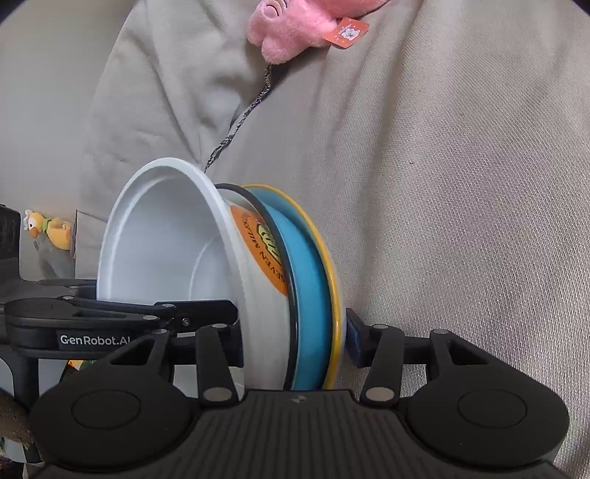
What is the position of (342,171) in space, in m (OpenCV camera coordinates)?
(0.030, -0.055, 0.191)

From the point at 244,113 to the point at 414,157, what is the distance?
333mm

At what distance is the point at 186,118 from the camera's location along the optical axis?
1.280 feet

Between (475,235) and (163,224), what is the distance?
16.0 cm

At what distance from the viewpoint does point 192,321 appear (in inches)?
4.48

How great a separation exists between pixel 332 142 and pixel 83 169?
54.8 centimetres

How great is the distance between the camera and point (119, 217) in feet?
0.420

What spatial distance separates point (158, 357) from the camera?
66mm

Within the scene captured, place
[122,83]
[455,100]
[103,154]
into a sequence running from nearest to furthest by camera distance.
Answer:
[455,100], [122,83], [103,154]

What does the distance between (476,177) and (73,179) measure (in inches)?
40.45

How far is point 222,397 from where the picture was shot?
55mm

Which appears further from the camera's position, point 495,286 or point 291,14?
point 291,14

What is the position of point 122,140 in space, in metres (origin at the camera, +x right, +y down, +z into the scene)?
(-0.331, -0.203, 0.405)

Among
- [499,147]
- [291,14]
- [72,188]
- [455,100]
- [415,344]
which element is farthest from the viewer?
[72,188]

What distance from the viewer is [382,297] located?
0.145 metres

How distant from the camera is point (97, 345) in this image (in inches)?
3.58

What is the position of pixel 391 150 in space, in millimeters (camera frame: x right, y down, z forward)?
(57, -61, 156)

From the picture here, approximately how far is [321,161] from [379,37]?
0.134 m

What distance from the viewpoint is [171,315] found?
0.107 meters

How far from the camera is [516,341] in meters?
0.086

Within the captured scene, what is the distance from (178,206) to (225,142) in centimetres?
32.9

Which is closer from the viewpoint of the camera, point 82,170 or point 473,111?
point 473,111

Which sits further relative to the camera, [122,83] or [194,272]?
[122,83]
